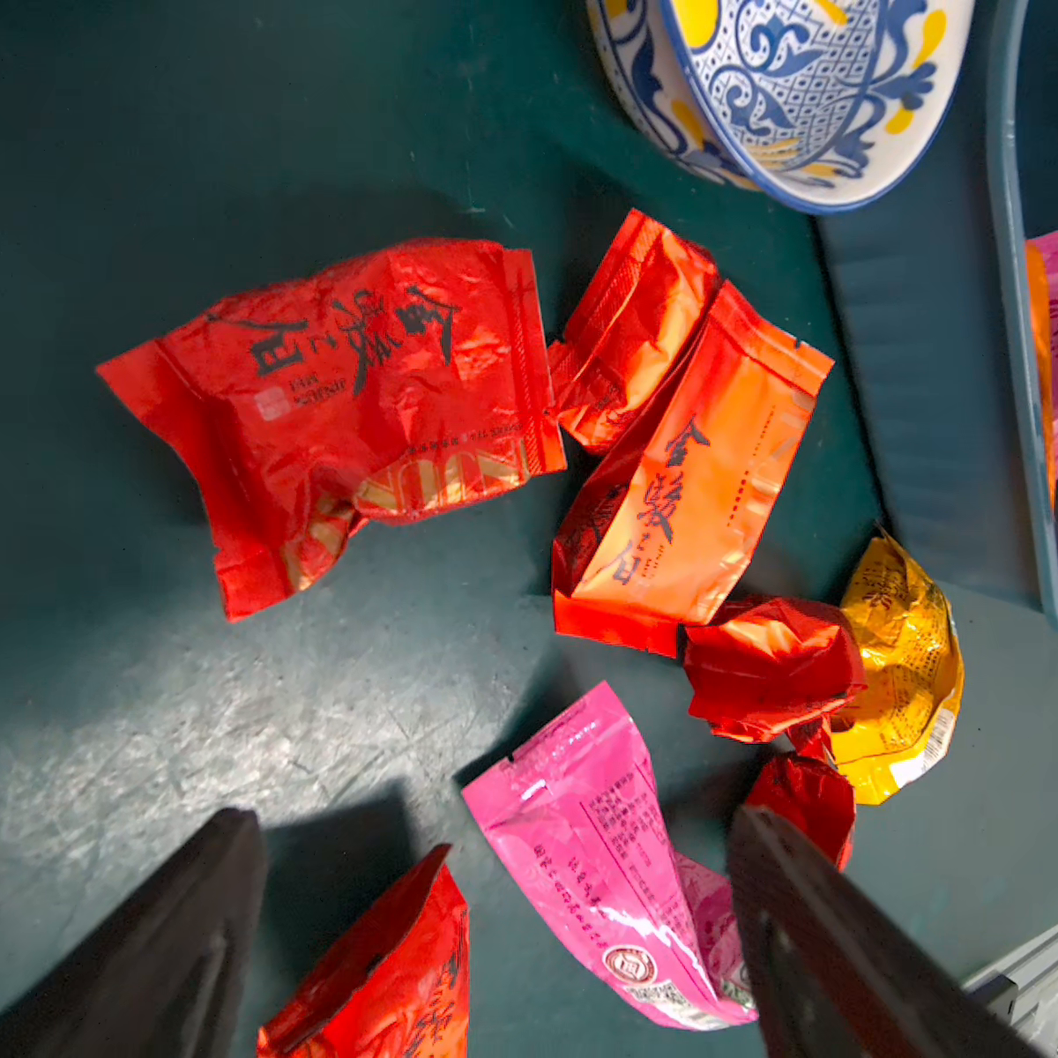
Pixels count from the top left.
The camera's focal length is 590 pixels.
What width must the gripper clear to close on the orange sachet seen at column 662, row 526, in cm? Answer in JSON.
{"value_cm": 5.1}
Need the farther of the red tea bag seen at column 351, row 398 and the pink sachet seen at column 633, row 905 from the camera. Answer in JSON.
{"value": "pink sachet"}
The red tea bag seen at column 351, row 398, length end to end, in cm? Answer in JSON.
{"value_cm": 8.3}
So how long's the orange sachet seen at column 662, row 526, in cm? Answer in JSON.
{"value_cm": 10.0}
